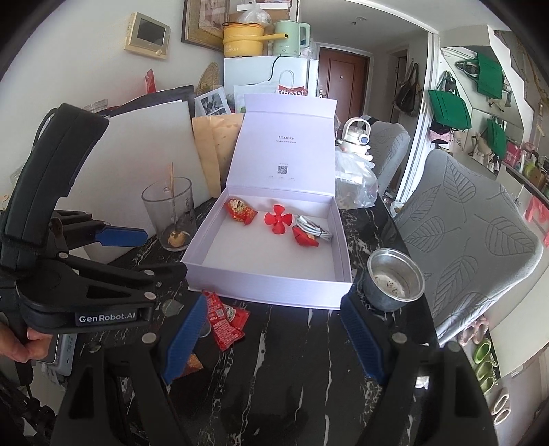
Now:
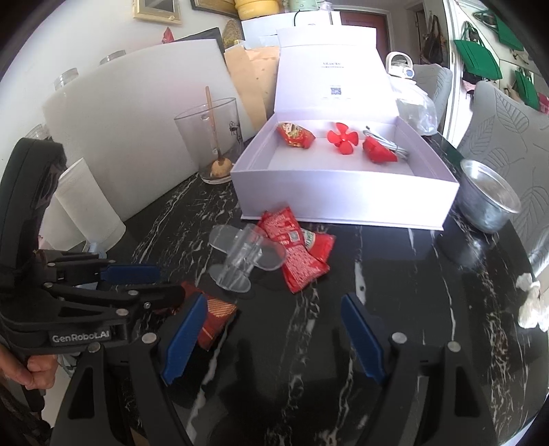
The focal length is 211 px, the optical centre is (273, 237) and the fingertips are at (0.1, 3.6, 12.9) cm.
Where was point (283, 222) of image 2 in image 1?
[212, 303]
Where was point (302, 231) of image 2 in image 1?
[226, 309]
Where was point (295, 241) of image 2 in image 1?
[221, 316]
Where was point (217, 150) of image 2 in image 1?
[174, 218]
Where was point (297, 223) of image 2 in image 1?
[222, 302]
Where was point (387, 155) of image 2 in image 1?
[310, 242]
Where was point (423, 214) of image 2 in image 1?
[321, 301]
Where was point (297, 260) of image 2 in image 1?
[223, 330]
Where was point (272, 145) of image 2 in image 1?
[218, 222]
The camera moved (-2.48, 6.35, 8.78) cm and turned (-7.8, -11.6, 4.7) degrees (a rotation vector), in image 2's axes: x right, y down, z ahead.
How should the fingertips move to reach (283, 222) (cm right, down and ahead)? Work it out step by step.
Match in image 1: (212, 303)
Lens distortion: too large to triangulate
Depth by eye ≈ 18.9 cm
Right of the camera = (x − centre x) × depth / focal length = (283 − 273) × 18.9 / 211 = 0.9 cm
Down from the camera = (y − centre y) × depth / focal length = (222 − 237) × 18.9 / 211 = -1.3 cm
From the fingertips = (right, down, depth) − fingertips = (0.9, -1.3, 18.9) − (0.1, 3.6, 12.9) = (0.8, -4.9, 6.0) cm
If I closed now, would that point be between the fingertips? no
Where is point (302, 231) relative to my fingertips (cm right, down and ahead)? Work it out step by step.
Match in image 1: (226, 309)
Lens distortion: too large to triangulate
Depth by eye ≈ 19.0 cm
Right of the camera = (x − centre x) × depth / focal length = (302 − 273) × 19.0 / 211 = 2.6 cm
Down from the camera = (y − centre y) × depth / focal length = (231 − 237) × 19.0 / 211 = -0.5 cm
From the fingertips = (right, down, depth) − fingertips = (2.6, -0.5, 19.0) − (0.1, 3.6, 12.9) = (2.5, -4.1, 6.1) cm
If I closed now, would that point be between the fingertips? no
